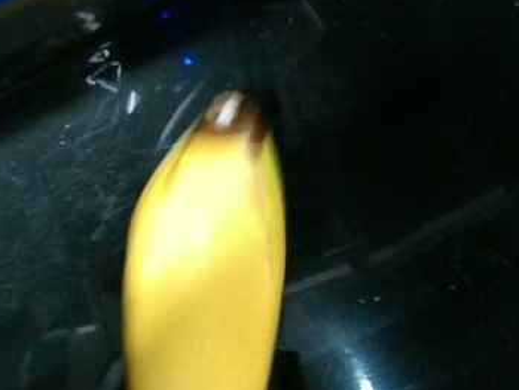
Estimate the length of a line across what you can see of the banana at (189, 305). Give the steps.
Physical size: about 3.5 cm
Edge pixels: (124, 305), (280, 305)
Size in the image = 280 - 124 = 156 px
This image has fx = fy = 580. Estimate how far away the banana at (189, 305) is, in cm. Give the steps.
Distance from the camera = focal length * physical size / size in the image = 580 * 3.5 / 156 = 13.0 cm
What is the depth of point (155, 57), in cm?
14.8
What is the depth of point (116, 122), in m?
0.153
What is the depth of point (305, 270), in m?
0.171
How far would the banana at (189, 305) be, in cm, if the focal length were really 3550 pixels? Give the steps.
Distance from the camera = focal length * physical size / size in the image = 3550 * 3.5 / 156 = 79.6 cm
